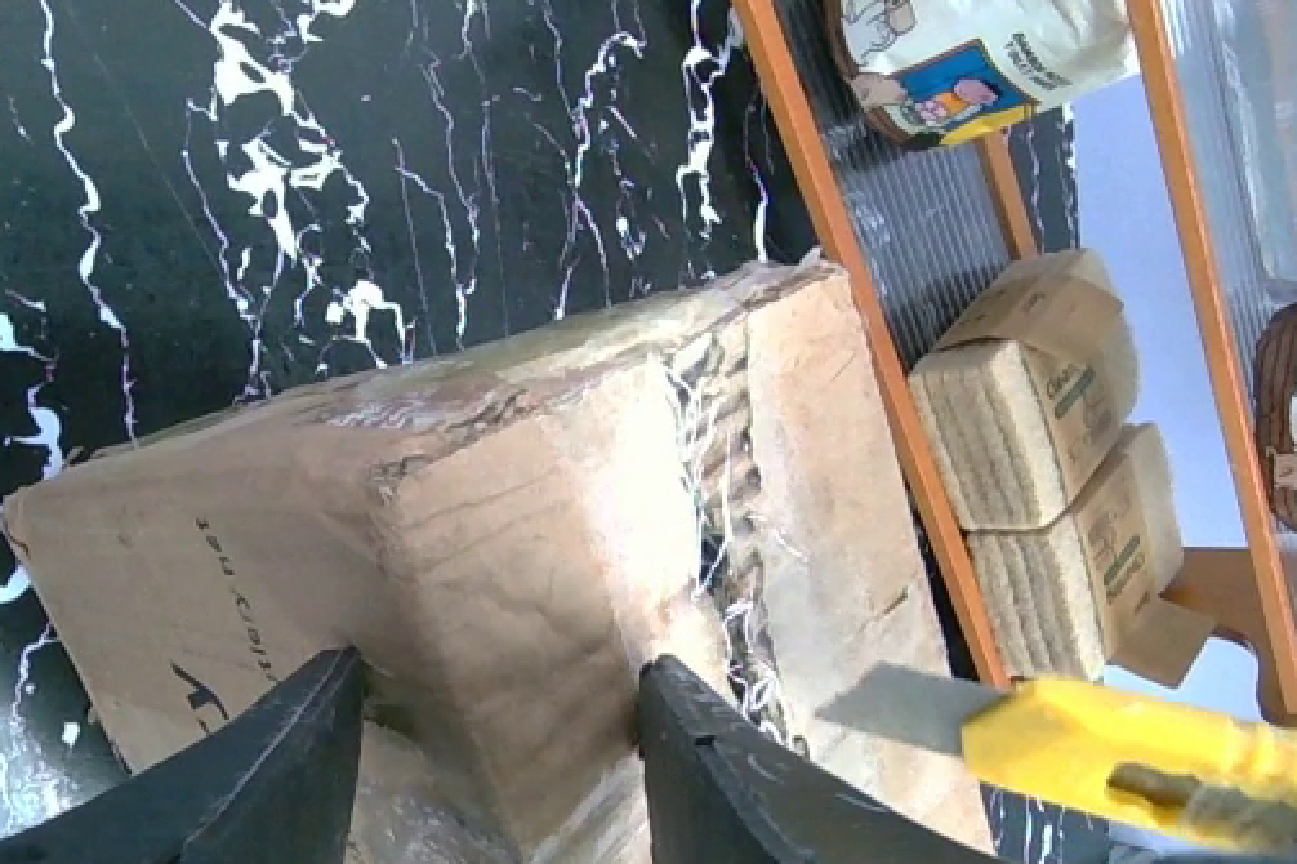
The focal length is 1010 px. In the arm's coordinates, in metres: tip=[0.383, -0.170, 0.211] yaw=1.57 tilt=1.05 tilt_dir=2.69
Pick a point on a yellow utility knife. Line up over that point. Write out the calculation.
Yellow utility knife: pixel (1213, 780)
Spot straight below the gripper: (496, 676)
Error right in the picture ≈ 0.052 m
Error up in the picture ≈ -0.009 m
Picture right, in the arm's axes = (cos(yaw), sin(yaw)) = (cos(1.57), sin(1.57)) = (0.001, 1.000)
Picture up, in the arm's axes = (-sin(yaw), cos(yaw)) = (-1.000, 0.001)
Move = error right × picture right + error up × picture up = 0.052 × (0.001, 1.000) + (-0.009) × (-1.000, 0.001) = (0.009, 0.052) m
New position = tip + move = (0.383, -0.170) + (0.009, 0.052) = (0.392, -0.118) m
Distance to move = √(0.009² + 0.052²) = 0.053 m
Lined up before the move (within 0.02 m)? 0.053 ≥ 0.02, so no
